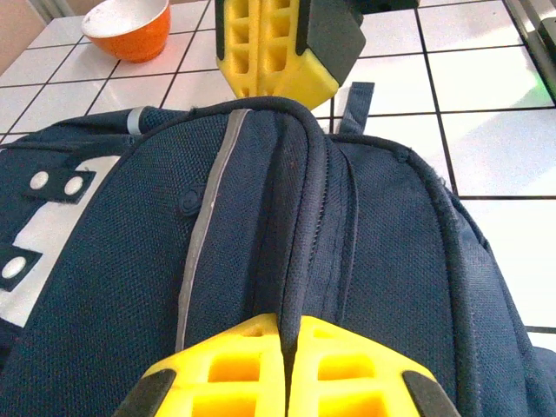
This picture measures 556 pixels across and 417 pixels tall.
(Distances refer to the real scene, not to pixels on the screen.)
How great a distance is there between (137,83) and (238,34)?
335 millimetres

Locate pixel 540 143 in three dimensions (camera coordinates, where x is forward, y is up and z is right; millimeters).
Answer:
(285, 56, 222)

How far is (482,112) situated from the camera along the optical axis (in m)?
0.316

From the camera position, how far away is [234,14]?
156mm

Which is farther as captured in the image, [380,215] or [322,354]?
[380,215]

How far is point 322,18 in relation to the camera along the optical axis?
14.0cm

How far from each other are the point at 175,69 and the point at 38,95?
0.196 meters

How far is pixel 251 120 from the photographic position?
14.6 cm

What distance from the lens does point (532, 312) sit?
0.214m

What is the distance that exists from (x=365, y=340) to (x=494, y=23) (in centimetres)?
45.8

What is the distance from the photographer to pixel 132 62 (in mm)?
465

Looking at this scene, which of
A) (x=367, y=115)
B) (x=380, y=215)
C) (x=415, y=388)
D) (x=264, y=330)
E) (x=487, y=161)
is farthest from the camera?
(x=367, y=115)

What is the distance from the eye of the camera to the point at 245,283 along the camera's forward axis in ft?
0.379

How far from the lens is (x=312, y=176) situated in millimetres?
106

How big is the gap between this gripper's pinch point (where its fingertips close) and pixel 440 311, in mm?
47

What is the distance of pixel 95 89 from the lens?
451 mm

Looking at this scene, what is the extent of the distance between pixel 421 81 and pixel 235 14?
264 mm

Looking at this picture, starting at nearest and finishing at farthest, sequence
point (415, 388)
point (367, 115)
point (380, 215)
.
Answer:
point (415, 388) → point (380, 215) → point (367, 115)

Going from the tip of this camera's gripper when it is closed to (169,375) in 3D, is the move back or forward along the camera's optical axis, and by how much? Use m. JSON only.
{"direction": "back", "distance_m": 0.032}

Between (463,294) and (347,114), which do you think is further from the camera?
(347,114)

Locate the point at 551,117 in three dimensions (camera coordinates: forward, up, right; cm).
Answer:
(29.9, 8.1, 24.1)

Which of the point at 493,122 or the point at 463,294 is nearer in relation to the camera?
the point at 463,294

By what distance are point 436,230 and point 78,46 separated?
0.610m

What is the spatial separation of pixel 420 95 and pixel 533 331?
233 mm

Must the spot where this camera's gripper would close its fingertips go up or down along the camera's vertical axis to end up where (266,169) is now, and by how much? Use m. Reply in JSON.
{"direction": "up", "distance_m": 0.050}

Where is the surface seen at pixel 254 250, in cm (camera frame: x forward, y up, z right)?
(12.1, -1.4, -0.8)

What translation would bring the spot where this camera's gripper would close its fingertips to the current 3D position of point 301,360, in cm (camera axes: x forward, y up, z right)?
(-2.7, 0.5, 0.3)
